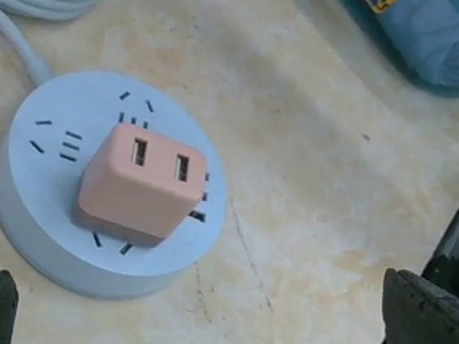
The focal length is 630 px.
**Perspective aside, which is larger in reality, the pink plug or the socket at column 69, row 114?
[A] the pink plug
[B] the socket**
[B] the socket

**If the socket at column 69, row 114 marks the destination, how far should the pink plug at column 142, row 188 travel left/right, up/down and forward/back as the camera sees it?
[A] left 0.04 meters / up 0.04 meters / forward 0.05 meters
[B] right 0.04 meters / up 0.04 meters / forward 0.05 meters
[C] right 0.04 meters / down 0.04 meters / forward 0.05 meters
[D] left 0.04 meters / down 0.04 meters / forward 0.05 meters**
[A] left 0.04 meters / up 0.04 meters / forward 0.05 meters

